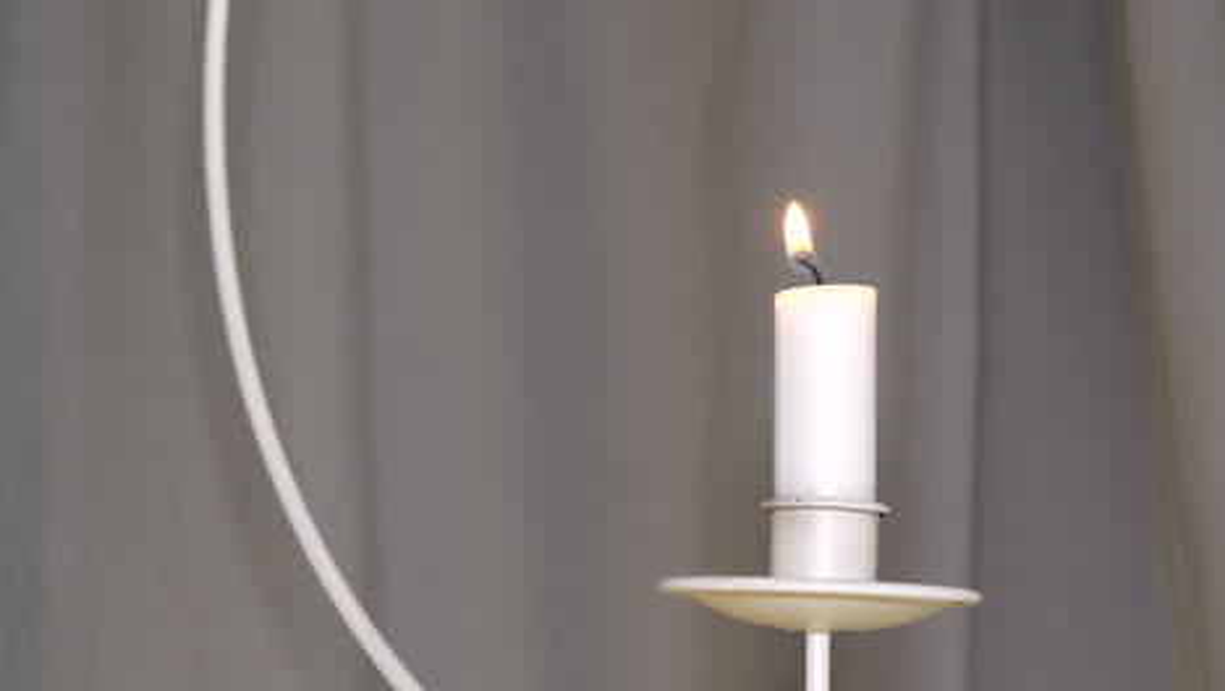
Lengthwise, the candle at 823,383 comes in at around six centimetres.
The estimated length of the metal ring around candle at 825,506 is three centimetres.
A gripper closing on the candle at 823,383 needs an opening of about two centimetres.
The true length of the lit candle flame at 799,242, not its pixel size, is two centimetres.
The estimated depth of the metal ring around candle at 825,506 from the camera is sixty-four centimetres.
